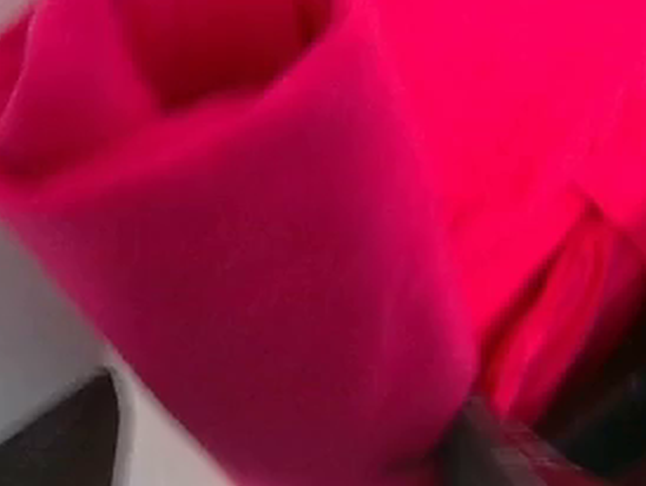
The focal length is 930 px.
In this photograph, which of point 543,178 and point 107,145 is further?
point 543,178

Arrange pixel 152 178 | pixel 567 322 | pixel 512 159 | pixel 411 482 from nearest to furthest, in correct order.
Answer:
1. pixel 152 178
2. pixel 411 482
3. pixel 512 159
4. pixel 567 322

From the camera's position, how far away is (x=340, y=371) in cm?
12.6

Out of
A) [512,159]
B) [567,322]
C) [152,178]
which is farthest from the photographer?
[567,322]

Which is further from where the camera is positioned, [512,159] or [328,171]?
[512,159]

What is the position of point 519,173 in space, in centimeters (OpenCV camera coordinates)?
(3.8, -1.3, 18.1)

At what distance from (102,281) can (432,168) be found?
7.2 cm

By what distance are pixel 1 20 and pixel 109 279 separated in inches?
1.54

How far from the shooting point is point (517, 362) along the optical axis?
193mm

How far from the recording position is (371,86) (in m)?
0.118

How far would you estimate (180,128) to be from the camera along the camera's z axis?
0.110m

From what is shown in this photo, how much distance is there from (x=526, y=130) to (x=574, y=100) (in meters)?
0.012

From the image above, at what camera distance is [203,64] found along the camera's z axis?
4.72 inches

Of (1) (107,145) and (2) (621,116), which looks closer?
(1) (107,145)

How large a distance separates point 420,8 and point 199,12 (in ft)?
0.161

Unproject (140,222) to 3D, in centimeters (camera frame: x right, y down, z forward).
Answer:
(-2.1, -0.2, 10.7)

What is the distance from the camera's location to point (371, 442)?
13.3cm

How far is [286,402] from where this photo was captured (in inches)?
4.98

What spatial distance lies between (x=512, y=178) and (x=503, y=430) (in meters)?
0.072

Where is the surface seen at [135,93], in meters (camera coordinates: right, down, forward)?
(-0.023, -0.018, 0.113)

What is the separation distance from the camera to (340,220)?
11.8 centimetres

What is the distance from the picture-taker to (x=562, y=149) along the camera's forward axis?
0.185m

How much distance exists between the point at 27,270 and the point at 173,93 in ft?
0.131
